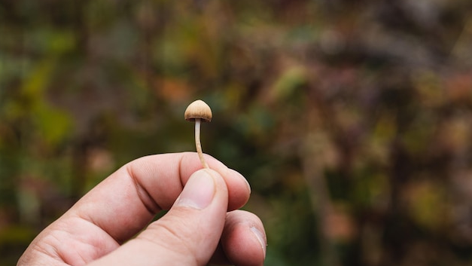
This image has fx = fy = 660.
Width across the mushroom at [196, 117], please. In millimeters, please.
About 11 millimeters.
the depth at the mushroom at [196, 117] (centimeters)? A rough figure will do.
26 centimeters or so.
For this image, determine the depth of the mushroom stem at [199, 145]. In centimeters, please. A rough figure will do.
Approximately 27 centimeters.
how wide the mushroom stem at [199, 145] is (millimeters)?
2 millimeters or so.
